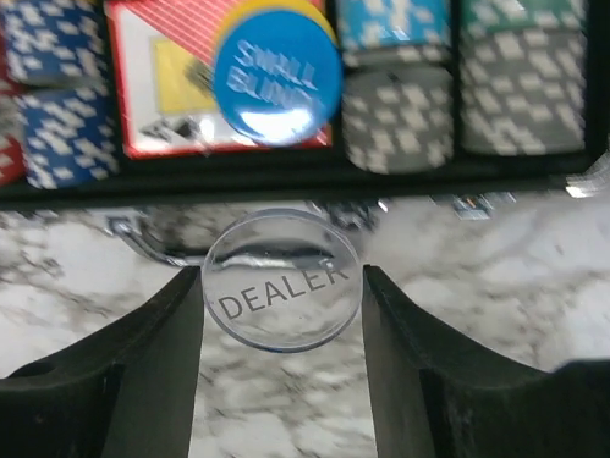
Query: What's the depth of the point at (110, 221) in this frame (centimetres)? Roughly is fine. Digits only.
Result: 22
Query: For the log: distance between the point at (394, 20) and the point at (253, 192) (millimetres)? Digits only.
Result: 82
